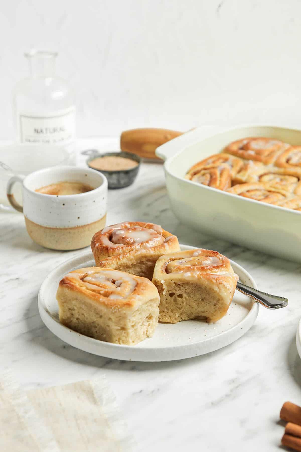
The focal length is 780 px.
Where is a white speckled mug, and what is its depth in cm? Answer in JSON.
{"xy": [62, 209], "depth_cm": 85.0}
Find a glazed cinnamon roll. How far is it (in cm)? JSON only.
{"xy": [108, 304], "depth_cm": 67.7}
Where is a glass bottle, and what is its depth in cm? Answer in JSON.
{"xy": [44, 104], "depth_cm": 109.2}
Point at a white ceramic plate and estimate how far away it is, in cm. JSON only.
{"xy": [164, 333], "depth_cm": 71.4}
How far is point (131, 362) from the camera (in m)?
0.696
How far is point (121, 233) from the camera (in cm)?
79.1
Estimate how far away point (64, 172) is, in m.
0.917
